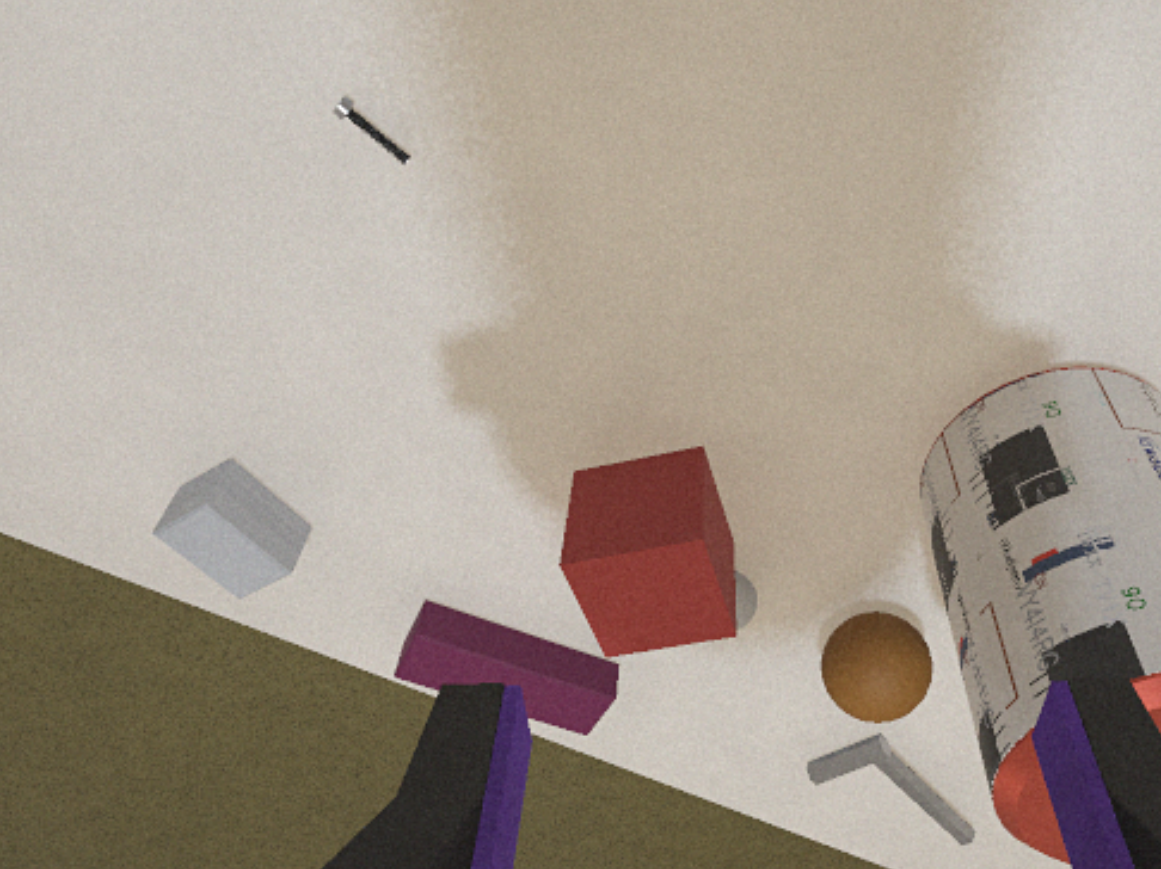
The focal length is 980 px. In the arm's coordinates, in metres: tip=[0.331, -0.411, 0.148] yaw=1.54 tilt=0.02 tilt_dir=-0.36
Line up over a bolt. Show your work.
Bolt: at (369, 130)
Going straight down, the gripper lands at: (748, 194)
Offset right in the image ~ -0.085 m
Offset up in the image ~ 0.016 m
Image right, in the arm's axes = (cos(yaw), sin(yaw)) = (cos(1.54), sin(1.54)) = (0.031, 1.000)
Image up, in the arm's axes = (-sin(yaw), cos(yaw)) = (-1.000, 0.031)
Move = offset right * image right + offset up * image up = -0.085 * (0.031, 1.000) + 0.016 * (-1.000, 0.031) = (-0.019, -0.085) m
Target = tip + move = (0.331, -0.411) + (-0.019, -0.085) = (0.312, -0.496) m
Distance to move = sqrt((-0.019)**2 + (-0.085)**2) = 0.087 m
Already lined up (within 0.02 m)? 0.087 >= 0.02, so no
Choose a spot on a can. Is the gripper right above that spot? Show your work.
Can: at (1121, 586)
Going straight down, the gripper lands at: (748, 194)
Offset right in the image ~ 0.075 m
Offset up in the image ~ -0.047 m
Image right, in the arm's axes = (cos(yaw), sin(yaw)) = (cos(1.54), sin(1.54)) = (0.031, 1.000)
Image up, in the arm's axes = (-sin(yaw), cos(yaw)) = (-1.000, 0.031)
Move = offset right * image right + offset up * image up = 0.075 * (0.031, 1.000) + (-0.047) * (-1.000, 0.031) = (0.049, 0.074) m
Target = tip + move = (0.331, -0.411) + (0.049, 0.074) = (0.380, -0.337) m
Distance to move = sqrt(0.049**2 + 0.074**2) = 0.089 m
Lined up (within 0.02 m)? 0.089 >= 0.02, so no
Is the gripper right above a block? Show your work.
Block: at (650, 552)
Going straight down, the gripper lands at: (748, 194)
Offset right in the image ~ -0.025 m
Offset up in the image ~ -0.079 m
Image right, in the arm's axes = (cos(yaw), sin(yaw)) = (cos(1.54), sin(1.54)) = (0.031, 1.000)
Image up, in the arm's axes = (-sin(yaw), cos(yaw)) = (-1.000, 0.031)
Move = offset right * image right + offset up * image up = -0.025 * (0.031, 1.000) + (-0.079) * (-1.000, 0.031) = (0.078, -0.027) m
Target = tip + move = (0.331, -0.411) + (0.078, -0.027) = (0.409, -0.438) m
Distance to move = sqrt(0.078**2 + (-0.027)**2) = 0.083 m
Lined up (within 0.02 m)? 0.083 >= 0.02, so no
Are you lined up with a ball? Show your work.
Ball: at (877, 667)
Going straight down, the gripper lands at: (748, 194)
Offset right in the image ~ 0.043 m
Offset up in the image ~ -0.138 m
Image right, in the arm's axes = (cos(yaw), sin(yaw)) = (cos(1.54), sin(1.54)) = (0.031, 1.000)
Image up, in the arm's axes = (-sin(yaw), cos(yaw)) = (-1.000, 0.031)
Move = offset right * image right + offset up * image up = 0.043 * (0.031, 1.000) + (-0.138) * (-1.000, 0.031) = (0.139, 0.039) m
Target = tip + move = (0.331, -0.411) + (0.139, 0.039) = (0.470, -0.372) m
Distance to move = sqrt(0.139**2 + 0.039**2) = 0.144 m
Lined up (within 0.02 m)? 0.144 >= 0.02, so no
